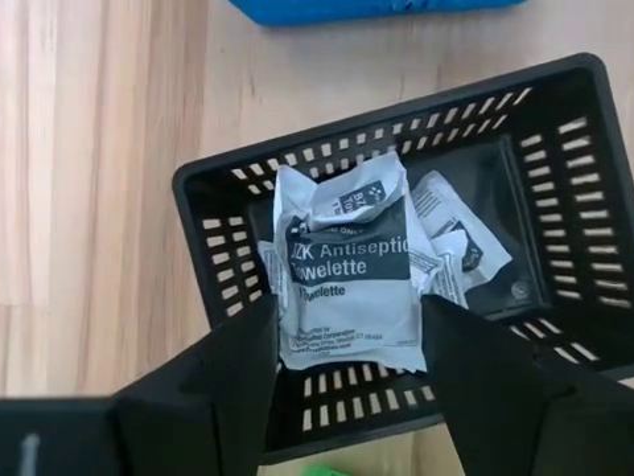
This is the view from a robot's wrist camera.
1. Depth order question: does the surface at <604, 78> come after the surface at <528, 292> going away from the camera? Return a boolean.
False
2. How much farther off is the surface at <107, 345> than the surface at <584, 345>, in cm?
4.2 cm
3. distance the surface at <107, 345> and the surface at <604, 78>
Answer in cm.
23.6 cm
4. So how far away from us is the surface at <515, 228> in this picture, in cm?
19.8 cm
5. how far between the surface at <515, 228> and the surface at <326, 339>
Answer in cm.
10.2 cm
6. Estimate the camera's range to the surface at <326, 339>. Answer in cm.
17.9 cm
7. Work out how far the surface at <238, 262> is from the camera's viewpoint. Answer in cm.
17.8 cm
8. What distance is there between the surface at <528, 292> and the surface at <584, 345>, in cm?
3.7 cm
